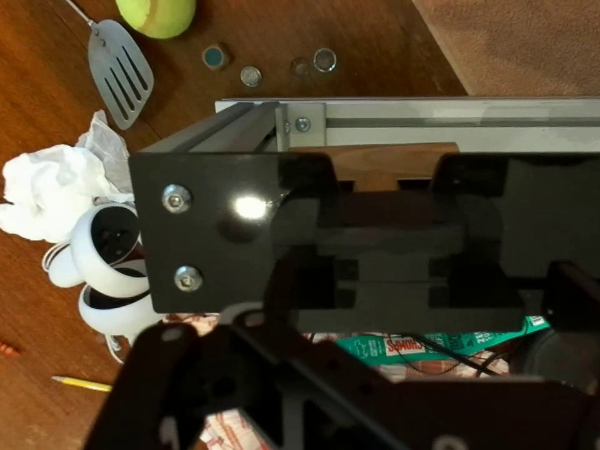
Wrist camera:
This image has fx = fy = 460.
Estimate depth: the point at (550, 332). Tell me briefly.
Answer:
The camera sees the point at (550, 332) at a depth of 47.2 centimeters.
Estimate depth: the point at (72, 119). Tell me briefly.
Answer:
The camera sees the point at (72, 119) at a depth of 47.2 centimeters.
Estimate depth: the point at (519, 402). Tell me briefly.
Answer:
The camera sees the point at (519, 402) at a depth of 8.7 centimeters.
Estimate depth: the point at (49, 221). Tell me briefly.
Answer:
The camera sees the point at (49, 221) at a depth of 49.7 centimeters.
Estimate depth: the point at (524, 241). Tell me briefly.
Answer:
The camera sees the point at (524, 241) at a depth of 20.2 centimeters.
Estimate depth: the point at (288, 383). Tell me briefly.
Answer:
The camera sees the point at (288, 383) at a depth of 9.4 centimeters.
